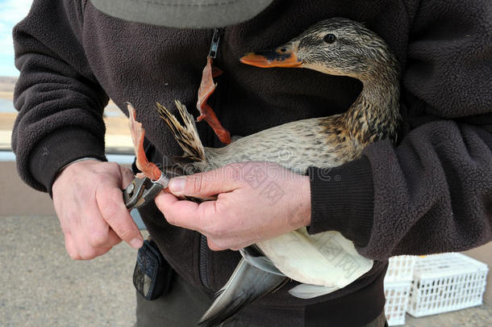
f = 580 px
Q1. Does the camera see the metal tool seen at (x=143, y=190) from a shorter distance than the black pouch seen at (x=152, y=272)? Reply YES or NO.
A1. YES.

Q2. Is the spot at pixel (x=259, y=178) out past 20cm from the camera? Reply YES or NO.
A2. YES.

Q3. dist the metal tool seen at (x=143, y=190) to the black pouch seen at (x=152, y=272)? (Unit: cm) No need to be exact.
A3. 16cm.

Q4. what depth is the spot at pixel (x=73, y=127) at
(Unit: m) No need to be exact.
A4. 0.64m.

